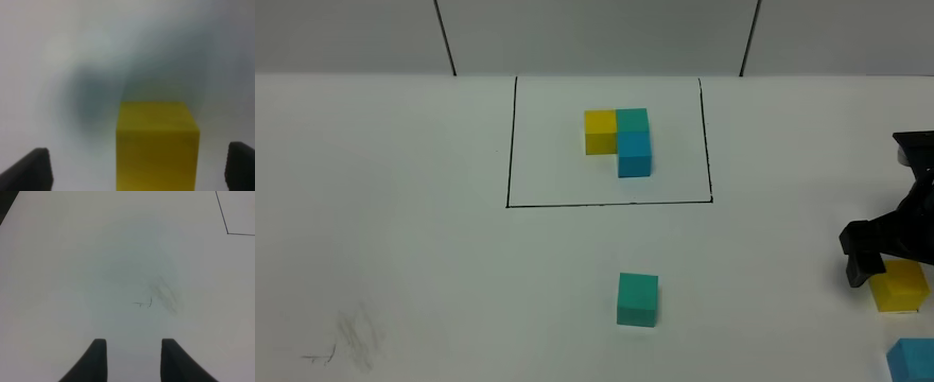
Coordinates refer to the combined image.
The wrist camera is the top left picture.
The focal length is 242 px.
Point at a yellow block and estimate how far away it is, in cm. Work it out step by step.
Position in the image: (157, 142)
Edge pixels: (116, 146), (198, 146)
Apparent size = 198 - 116 = 82 px
Real size: about 3.9 cm
Depth = focal length * real size / apparent size = 242 * 3.9 / 82 = 11.5 cm
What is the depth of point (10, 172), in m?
0.09
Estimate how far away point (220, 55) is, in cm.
13.9
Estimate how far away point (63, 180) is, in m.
0.16
